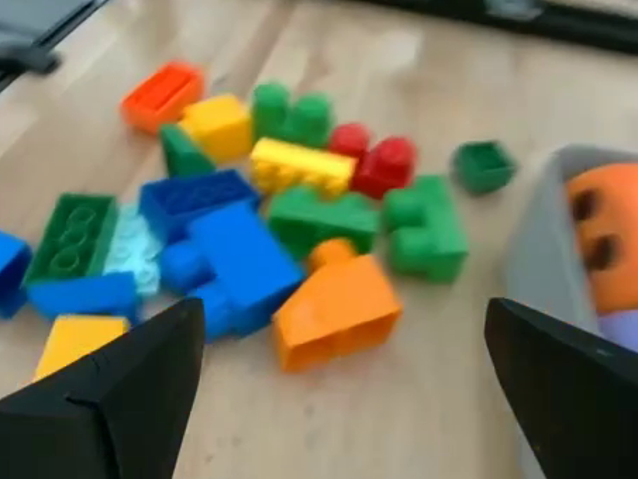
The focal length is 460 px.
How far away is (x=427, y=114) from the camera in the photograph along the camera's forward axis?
1.284 feet

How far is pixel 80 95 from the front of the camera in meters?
0.355

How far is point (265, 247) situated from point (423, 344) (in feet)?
0.334

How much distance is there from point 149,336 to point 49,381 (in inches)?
0.74

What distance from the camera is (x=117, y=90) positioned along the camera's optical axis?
1.191 ft

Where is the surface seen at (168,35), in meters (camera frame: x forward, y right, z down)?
(0.425, -0.144, -0.194)

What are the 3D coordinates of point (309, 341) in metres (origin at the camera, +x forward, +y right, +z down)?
(0.213, -0.005, 0.048)

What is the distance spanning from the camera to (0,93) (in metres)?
0.345

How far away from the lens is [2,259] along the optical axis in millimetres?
218

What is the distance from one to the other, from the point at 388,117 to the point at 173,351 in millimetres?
334

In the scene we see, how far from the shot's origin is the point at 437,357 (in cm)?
24.7

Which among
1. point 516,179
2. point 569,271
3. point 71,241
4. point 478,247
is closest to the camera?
point 569,271

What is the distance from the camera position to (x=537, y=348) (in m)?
0.086

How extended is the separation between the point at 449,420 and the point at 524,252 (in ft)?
0.320

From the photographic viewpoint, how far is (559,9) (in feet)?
1.708

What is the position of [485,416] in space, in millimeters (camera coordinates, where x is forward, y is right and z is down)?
(230, 84, 89)

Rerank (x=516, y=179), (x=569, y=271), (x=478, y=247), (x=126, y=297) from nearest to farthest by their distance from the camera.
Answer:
(x=569, y=271) → (x=126, y=297) → (x=478, y=247) → (x=516, y=179)

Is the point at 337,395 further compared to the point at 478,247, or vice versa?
the point at 478,247

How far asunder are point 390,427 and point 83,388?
0.608 ft

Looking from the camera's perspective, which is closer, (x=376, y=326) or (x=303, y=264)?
(x=376, y=326)

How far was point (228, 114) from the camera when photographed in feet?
1.017

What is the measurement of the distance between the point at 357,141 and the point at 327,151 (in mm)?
23

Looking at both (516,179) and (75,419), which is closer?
(75,419)
